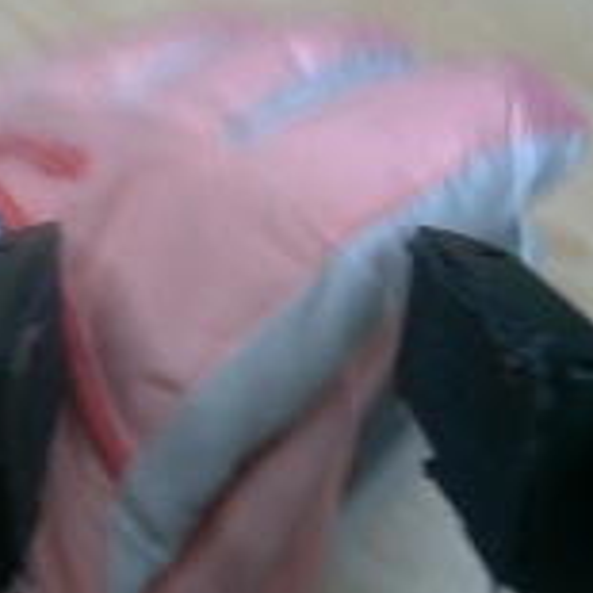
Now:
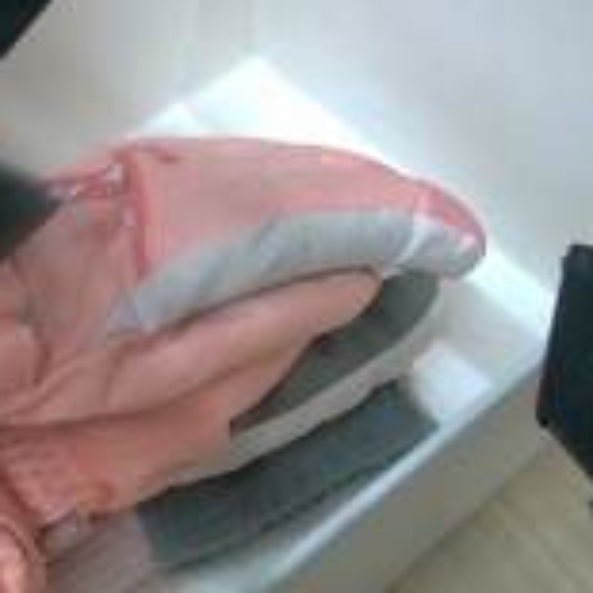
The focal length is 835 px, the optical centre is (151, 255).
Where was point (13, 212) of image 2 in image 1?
moved
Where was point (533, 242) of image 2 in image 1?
out of view
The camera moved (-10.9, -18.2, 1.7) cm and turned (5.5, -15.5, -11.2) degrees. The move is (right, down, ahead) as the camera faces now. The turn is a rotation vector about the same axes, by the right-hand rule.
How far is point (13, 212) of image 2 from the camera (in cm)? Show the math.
Match in image 1: it moved, so can't triangulate
Depth by eye: about 12.4 cm
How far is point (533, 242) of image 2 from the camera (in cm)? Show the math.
Match in image 1: out of view, so can't triangulate
Depth by eye: about 30.2 cm
